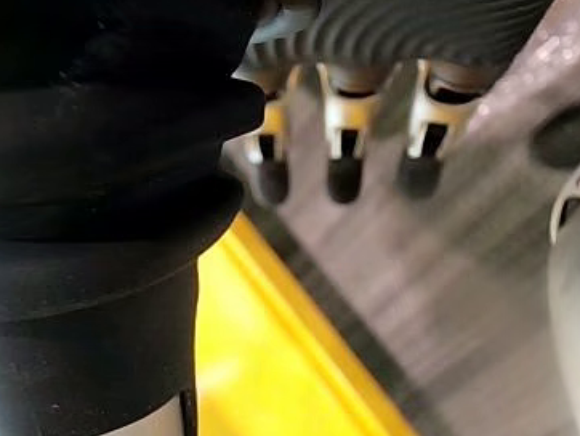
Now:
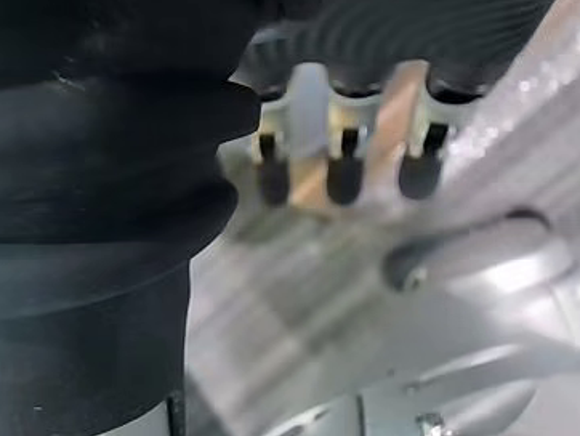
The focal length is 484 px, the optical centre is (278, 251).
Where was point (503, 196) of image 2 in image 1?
out of view
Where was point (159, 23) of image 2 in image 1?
on the gripper
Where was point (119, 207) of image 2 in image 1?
on the gripper
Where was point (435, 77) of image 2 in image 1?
on the gripper
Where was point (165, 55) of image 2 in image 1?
on the gripper
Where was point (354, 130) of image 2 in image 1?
on the gripper
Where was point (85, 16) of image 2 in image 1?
on the gripper
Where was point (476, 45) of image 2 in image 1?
on the gripper
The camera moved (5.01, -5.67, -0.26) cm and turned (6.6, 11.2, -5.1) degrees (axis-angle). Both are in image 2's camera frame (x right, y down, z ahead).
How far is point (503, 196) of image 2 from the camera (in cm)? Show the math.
Same point in image 1: out of view, so can't triangulate
Depth ≈ 54.5 cm
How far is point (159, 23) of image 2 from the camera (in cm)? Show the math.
Same point in image 1: it moves with the camera, so can't triangulate
Depth ≈ 5.4 cm
